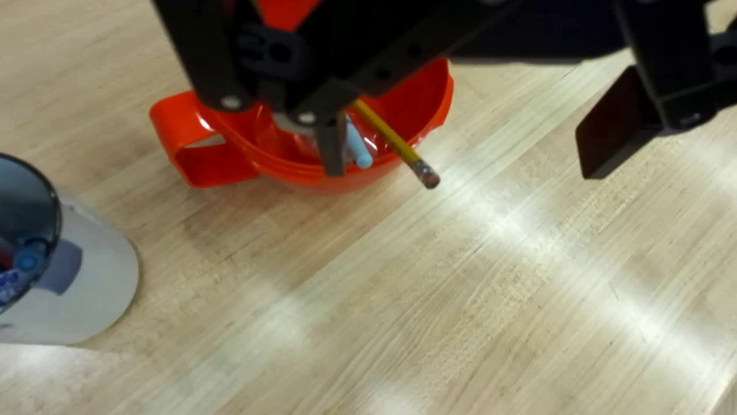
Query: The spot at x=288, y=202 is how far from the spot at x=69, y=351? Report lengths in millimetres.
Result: Approximately 148 mm.
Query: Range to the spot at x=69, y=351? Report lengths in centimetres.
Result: About 23.6 cm from the camera.
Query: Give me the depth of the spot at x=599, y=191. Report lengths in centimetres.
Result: That's 30.4 cm.
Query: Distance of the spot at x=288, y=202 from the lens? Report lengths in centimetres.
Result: Looks like 28.3 cm.
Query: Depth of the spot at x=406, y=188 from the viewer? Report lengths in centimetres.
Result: It's roughly 29.5 cm from the lens.
